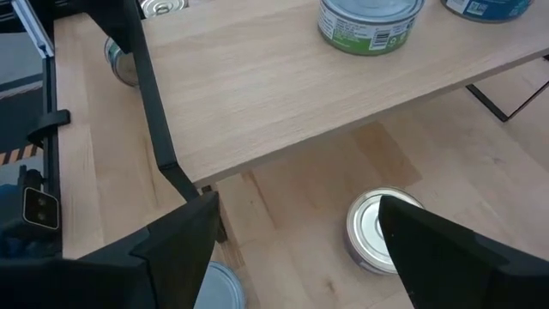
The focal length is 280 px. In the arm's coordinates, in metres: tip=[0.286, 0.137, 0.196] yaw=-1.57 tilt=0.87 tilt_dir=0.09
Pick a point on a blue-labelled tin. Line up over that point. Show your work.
Blue-labelled tin: pixel (481, 12)
Going straight down, the gripper lands at: (307, 270)
Offset right in the picture: about 0.166 m
Offset up in the picture: about 0.195 m
Picture right, in the arm's axes = (cos(yaw), sin(yaw)) = (cos(-1.57), sin(-1.57)) = (0.001, -1.000)
Picture up, in the arm's axes = (-sin(yaw), cos(yaw)) = (1.000, 0.001)
Move = offset right * picture right + offset up * picture up = 0.166 * (0.001, -1.000) + 0.195 * (1.000, 0.001) = (0.195, -0.166) m
New position = tip + move = (0.286, 0.137) + (0.195, -0.166) = (0.481, -0.029) m
Distance to move = sqrt(0.195^2 + (-0.166)^2) = 0.256 m
Lined up already (within 0.02 m)? 0.256 >= 0.02, so no
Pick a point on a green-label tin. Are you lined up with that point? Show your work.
Green-label tin: pixel (364, 26)
Going straight down, the gripper lands at: (307, 270)
Offset right in the picture: about 0.053 m
Offset up in the picture: about 0.152 m
Picture right, in the arm's axes = (cos(yaw), sin(yaw)) = (cos(-1.57), sin(-1.57)) = (0.001, -1.000)
Picture up, in the arm's axes = (-sin(yaw), cos(yaw)) = (1.000, 0.001)
Move = offset right * picture right + offset up * picture up = 0.053 * (0.001, -1.000) + 0.152 * (1.000, 0.001) = (0.152, -0.053) m
New position = tip + move = (0.286, 0.137) + (0.152, -0.053) = (0.438, 0.084) m
Distance to move = sqrt(0.152^2 + (-0.053)^2) = 0.161 m
Lined up (within 0.02 m)? 0.161 >= 0.02, so no
